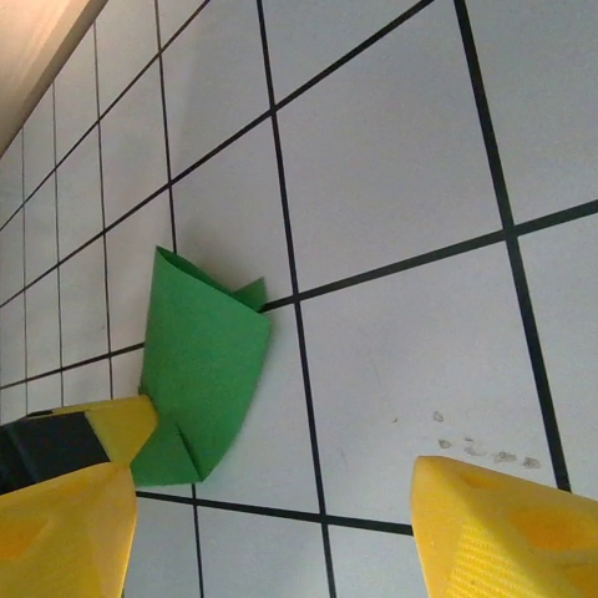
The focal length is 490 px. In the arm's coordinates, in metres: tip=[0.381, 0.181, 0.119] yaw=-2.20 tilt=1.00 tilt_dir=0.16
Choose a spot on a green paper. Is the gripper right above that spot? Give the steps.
Green paper: pixel (207, 335)
Spot straight below the gripper: (504, 439)
Gap right in the image ≈ -0.146 m
Gap up in the image ≈ 0.048 m
Image right, in the arm's axes = (cos(yaw), sin(yaw)) = (cos(-2.20), sin(-2.20)) = (-0.589, -0.808)
Image up, in the arm's axes = (-sin(yaw), cos(yaw)) = (0.808, -0.589)
Move = gap right * image right + gap up * image up = -0.146 * (-0.589, -0.808) + 0.048 * (0.808, -0.589) = (0.125, 0.090) m
Target = tip + move = (0.381, 0.181) + (0.125, 0.090) = (0.506, 0.271) m
Length of the move = sqrt(0.125^2 + 0.090^2) = 0.154 m
Lined up (within 0.02 m)? 0.154 >= 0.02, so no
